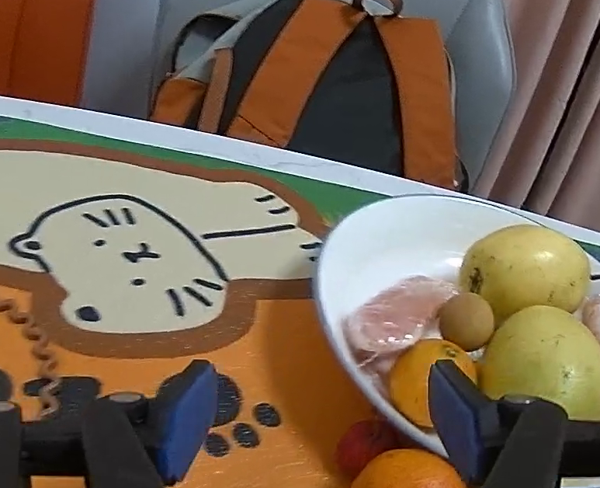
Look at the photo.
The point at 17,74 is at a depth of 32.8 in.
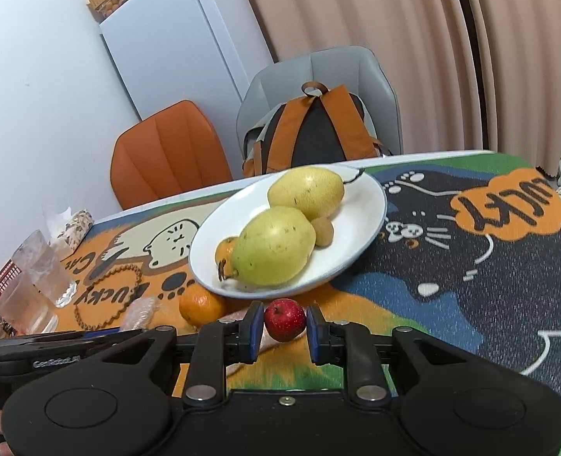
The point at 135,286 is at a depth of 13.9 in.
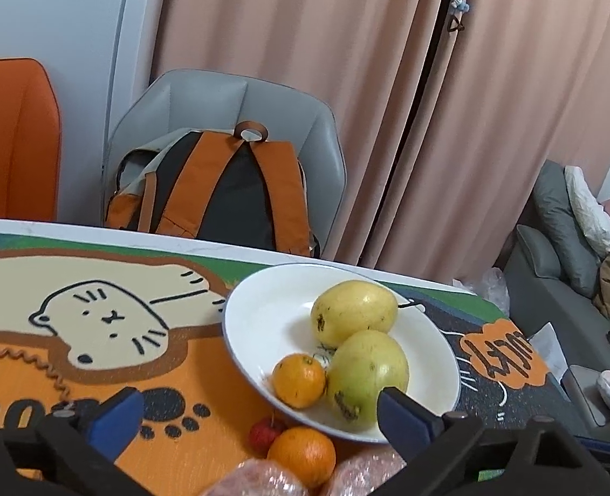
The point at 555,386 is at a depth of 16.2 in.
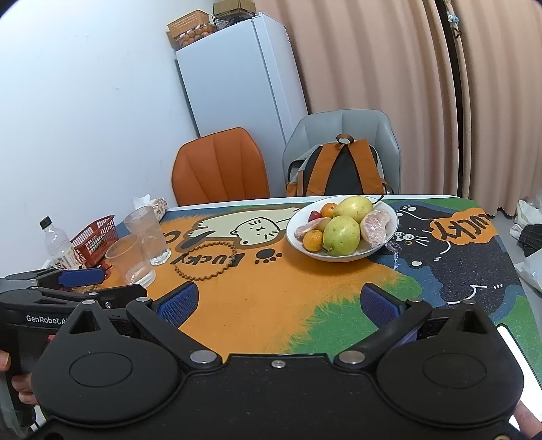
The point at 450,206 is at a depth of 18.2 in.
